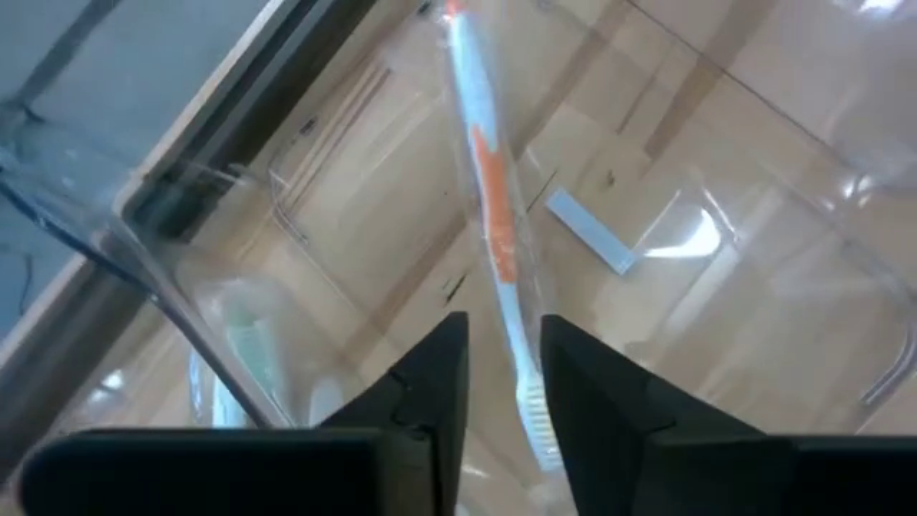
In gripper-forward terms, how far away is the orange-and-white toothbrush at (492, 215) from the tips? Report lengths in centimetres.
=> ~8 centimeters
Please report the up or down distance, in the wrist camera image, between the gripper's pointing line and the orange-and-white toothbrush at (492, 215). Report lengths in centimetres.
=> 1 centimeter up
